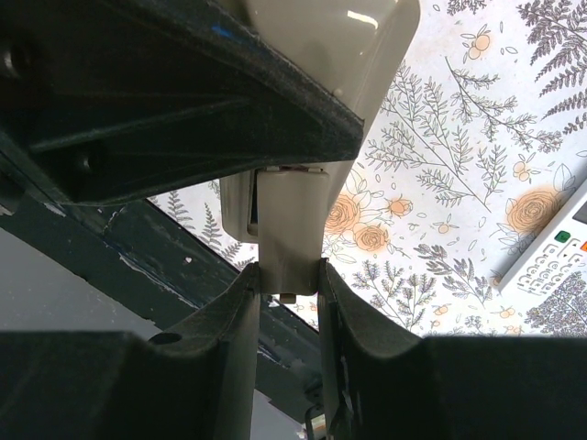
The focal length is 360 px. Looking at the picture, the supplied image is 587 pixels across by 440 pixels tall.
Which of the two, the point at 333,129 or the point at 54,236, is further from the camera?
the point at 54,236

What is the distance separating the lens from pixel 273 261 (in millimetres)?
142

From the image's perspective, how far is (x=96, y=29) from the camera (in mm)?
67

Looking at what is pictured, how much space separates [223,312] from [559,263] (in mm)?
333

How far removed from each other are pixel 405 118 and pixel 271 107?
0.702 feet

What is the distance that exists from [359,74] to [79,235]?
330mm

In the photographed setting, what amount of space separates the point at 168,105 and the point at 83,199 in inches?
1.41

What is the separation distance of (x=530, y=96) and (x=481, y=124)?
3.7 centimetres

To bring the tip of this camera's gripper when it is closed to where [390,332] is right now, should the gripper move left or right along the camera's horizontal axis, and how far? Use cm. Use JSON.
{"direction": "right", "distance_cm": 2.2}

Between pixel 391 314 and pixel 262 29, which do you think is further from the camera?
pixel 391 314

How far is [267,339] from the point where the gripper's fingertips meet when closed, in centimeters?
27.5

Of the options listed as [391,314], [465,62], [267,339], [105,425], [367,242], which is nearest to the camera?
[105,425]

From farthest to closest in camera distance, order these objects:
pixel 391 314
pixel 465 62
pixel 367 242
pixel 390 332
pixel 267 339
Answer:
1. pixel 267 339
2. pixel 391 314
3. pixel 367 242
4. pixel 465 62
5. pixel 390 332

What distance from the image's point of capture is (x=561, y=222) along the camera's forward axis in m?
0.292

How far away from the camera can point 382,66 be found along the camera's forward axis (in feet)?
0.283

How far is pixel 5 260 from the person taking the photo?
0.348 meters

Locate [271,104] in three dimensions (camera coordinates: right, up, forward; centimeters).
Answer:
(-0.5, 2.8, 8.4)

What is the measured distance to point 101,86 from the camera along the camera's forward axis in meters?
0.078

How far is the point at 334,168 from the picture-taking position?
0.139m

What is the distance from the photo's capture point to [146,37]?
0.224 feet

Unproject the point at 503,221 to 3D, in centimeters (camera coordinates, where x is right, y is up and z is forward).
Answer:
(18.4, 0.2, 31.5)

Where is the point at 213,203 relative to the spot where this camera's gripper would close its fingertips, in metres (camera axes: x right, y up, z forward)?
(-0.068, 0.037, 0.162)

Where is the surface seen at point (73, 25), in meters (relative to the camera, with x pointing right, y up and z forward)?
(-0.041, 0.037, 0.066)

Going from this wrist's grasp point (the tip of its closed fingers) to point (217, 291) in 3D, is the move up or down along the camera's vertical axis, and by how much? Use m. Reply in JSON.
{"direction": "down", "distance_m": 0.050}

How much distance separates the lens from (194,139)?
9.4 cm

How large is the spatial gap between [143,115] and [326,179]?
7.3cm
